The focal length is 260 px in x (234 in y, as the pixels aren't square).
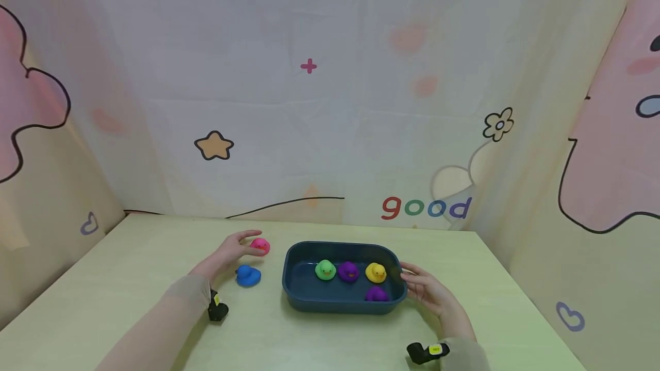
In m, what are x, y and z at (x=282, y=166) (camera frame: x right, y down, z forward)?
(-0.113, -0.059, 0.694)

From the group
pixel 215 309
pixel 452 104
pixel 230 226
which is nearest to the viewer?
pixel 215 309

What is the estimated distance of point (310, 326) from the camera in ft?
1.62

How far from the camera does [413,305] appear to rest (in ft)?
1.80

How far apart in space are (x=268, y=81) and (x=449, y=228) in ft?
2.20

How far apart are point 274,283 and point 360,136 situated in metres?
0.43

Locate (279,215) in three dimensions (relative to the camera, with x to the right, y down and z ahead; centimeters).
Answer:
(-13.4, 9.4, 75.9)

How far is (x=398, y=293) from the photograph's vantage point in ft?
1.89

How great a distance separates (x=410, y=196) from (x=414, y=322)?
356 millimetres

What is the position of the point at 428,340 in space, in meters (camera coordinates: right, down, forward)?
(0.186, 0.311, 0.479)

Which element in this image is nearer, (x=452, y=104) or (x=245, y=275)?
(x=245, y=275)

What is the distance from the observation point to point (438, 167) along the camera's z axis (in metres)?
0.71

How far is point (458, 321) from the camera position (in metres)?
0.46

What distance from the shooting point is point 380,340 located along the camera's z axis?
0.48 m

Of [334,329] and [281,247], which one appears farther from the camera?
[281,247]

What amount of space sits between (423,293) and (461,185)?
0.36 meters

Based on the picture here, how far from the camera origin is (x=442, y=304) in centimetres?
48.6

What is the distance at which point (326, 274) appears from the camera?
1.890ft

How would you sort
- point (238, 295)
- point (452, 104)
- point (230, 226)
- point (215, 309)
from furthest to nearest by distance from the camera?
point (230, 226)
point (452, 104)
point (238, 295)
point (215, 309)

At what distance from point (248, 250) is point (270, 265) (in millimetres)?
72

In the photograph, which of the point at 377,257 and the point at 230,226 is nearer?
the point at 377,257

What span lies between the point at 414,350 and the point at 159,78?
777mm

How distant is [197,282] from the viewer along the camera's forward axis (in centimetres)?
45.5
